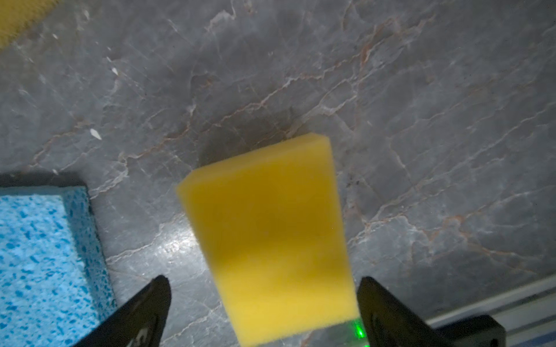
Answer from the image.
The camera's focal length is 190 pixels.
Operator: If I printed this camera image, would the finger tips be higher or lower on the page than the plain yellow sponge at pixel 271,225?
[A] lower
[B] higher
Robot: [A] lower
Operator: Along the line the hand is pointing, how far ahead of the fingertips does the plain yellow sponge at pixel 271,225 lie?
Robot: 0.7 cm
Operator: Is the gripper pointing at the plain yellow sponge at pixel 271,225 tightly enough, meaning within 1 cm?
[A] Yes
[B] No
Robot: [B] No
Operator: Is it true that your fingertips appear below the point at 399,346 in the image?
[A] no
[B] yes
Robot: [A] no
